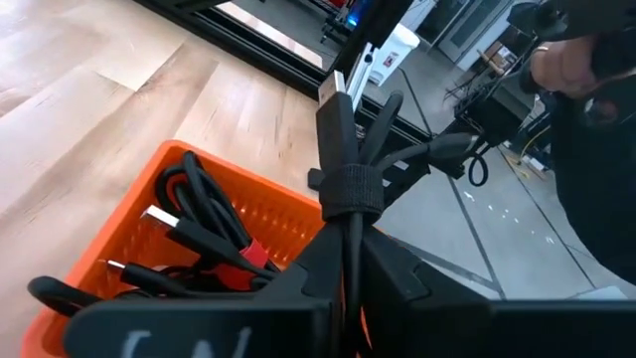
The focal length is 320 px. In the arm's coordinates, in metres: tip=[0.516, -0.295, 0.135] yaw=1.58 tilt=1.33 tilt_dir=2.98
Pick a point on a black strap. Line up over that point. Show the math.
Black strap: pixel (347, 189)
Where the gripper would land: (350, 237)
Error right in the picture ~ -0.011 m
Error up in the picture ~ 0.004 m
Picture right, in the arm's axes = (cos(yaw), sin(yaw)) = (cos(1.58), sin(1.58)) = (-0.009, 1.000)
Picture up, in the arm's axes = (-sin(yaw), cos(yaw)) = (-1.000, -0.009)
Move = error right * picture right + error up * picture up = -0.011 * (-0.009, 1.000) + 0.004 * (-1.000, -0.009) = (-0.004, -0.011) m
Goal = tip + move = (0.516, -0.295) + (-0.004, -0.011) = (0.512, -0.306) m
Distance to move = sqrt((-0.004)**2 + (-0.011)**2) = 0.012 m
Lined up before moving (within 0.02 m)? 0.012 < 0.02, so yes
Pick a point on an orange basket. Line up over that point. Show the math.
Orange basket: pixel (264, 203)
Where the gripper would land: (350, 237)
Error right in the picture ~ -0.010 m
Error up in the picture ~ 0.072 m
Picture right, in the arm's axes = (cos(yaw), sin(yaw)) = (cos(1.58), sin(1.58)) = (-0.009, 1.000)
Picture up, in the arm's axes = (-sin(yaw), cos(yaw)) = (-1.000, -0.009)
Move = error right * picture right + error up * picture up = -0.010 * (-0.009, 1.000) + 0.072 * (-1.000, -0.009) = (-0.072, -0.011) m
Goal = tip + move = (0.516, -0.295) + (-0.072, -0.011) = (0.444, -0.306) m
Distance to move = sqrt((-0.072)**2 + (-0.011)**2) = 0.073 m
Lined up before moving (within 0.02 m)? 0.073 >= 0.02, so no
